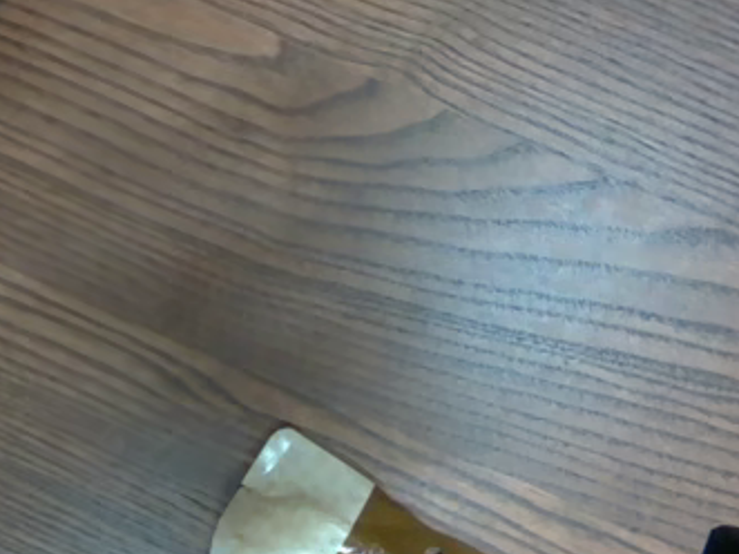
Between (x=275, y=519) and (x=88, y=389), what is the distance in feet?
0.292

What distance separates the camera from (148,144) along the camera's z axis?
27.4 cm

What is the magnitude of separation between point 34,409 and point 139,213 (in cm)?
8.8

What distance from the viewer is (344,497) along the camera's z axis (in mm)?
271

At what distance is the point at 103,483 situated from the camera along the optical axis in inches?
10.89

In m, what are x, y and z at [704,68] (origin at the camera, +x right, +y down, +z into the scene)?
(0.124, -0.077, 0.282)

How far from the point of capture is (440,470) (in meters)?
0.281

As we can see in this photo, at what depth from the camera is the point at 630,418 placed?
11.18 inches

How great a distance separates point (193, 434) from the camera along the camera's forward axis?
277mm

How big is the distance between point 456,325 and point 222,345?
0.090 m

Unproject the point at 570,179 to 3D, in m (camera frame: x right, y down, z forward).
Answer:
(0.075, -0.036, 0.281)

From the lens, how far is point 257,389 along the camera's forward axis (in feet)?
0.912

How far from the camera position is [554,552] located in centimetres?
28.4

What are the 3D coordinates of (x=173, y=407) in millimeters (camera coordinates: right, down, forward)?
(-77, 51, 277)

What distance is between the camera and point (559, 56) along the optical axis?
27.9 cm

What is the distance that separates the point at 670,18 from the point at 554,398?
14.8 centimetres

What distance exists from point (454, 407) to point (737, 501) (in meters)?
0.116

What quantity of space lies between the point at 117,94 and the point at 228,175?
0.172ft
